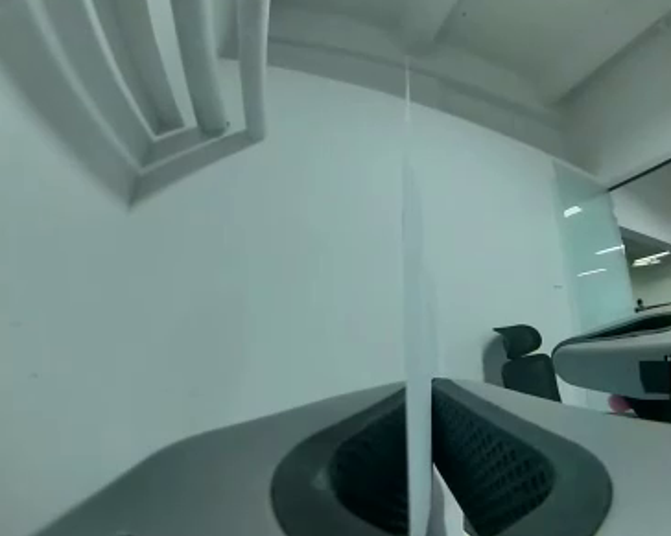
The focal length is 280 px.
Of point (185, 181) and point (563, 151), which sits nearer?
point (185, 181)

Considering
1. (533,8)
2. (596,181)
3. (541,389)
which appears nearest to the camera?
(541,389)

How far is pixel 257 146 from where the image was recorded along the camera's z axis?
1358 mm

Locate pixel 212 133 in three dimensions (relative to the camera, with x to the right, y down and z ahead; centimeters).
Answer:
(-64.0, -64.7, 133.7)

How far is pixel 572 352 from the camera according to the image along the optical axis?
130mm

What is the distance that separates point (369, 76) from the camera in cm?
174.4

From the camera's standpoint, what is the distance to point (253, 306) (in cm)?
120.2

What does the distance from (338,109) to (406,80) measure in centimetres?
70.3

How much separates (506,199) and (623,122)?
5.455 feet

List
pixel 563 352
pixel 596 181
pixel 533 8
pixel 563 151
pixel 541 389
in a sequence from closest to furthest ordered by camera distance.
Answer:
pixel 563 352
pixel 541 389
pixel 533 8
pixel 596 181
pixel 563 151

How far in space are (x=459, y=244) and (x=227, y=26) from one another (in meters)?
1.99

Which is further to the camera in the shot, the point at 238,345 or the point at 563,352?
the point at 238,345

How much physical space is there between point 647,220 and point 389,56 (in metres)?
3.74

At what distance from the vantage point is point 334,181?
4.498ft

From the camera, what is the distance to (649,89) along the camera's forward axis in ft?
3.54

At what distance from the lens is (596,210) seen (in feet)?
5.24

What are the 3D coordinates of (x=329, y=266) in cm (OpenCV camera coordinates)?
(-3.0, -0.8, 128.0)

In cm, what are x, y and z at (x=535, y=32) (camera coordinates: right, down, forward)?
(153.5, -206.5, 148.2)

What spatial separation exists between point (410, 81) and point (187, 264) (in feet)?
6.27

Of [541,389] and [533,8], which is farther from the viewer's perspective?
[533,8]

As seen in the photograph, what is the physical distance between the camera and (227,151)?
133.1cm

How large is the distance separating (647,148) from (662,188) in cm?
175.1

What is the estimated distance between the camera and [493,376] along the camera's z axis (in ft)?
4.12
